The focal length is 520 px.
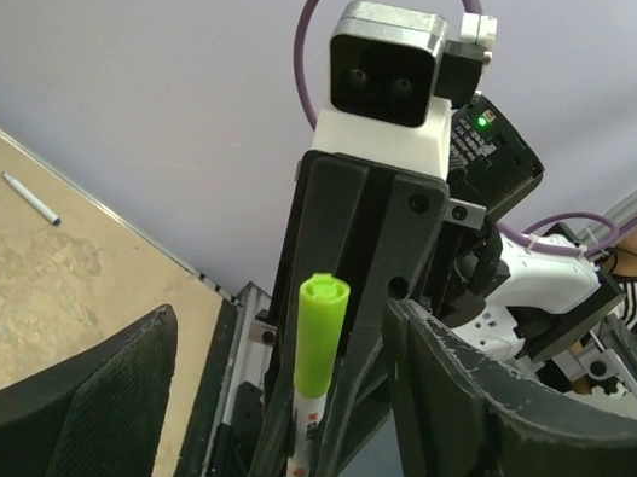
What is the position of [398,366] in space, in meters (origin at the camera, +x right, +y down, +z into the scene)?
(0.021, 0.034, 0.140)

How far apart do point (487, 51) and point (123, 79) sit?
1.883 feet

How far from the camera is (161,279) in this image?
2.232ft

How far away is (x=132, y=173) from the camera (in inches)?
28.41

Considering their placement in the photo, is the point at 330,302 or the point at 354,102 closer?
the point at 330,302

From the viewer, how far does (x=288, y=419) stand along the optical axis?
15.9 centimetres

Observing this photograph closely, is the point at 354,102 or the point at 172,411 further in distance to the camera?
the point at 172,411

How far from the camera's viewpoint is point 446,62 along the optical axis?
0.640ft

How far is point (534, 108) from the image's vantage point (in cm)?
66.3

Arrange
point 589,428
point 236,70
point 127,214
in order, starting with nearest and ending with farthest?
point 589,428
point 236,70
point 127,214

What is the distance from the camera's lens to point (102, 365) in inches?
3.71

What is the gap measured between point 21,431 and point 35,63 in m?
0.710

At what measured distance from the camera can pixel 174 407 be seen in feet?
1.842

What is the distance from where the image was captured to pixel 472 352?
0.104 m

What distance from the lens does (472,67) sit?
194 mm

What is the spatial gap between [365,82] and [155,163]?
56.8 cm

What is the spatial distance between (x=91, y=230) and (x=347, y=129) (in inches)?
20.48

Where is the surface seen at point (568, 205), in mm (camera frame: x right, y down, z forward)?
(354, -46, 731)

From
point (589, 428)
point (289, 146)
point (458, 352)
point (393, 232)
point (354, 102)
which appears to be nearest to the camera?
point (589, 428)

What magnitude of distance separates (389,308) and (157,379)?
6.4cm

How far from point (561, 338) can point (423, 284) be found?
368 mm

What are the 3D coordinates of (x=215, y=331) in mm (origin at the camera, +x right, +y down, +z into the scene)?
(-137, 124, 696)

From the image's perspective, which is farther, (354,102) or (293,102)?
(293,102)
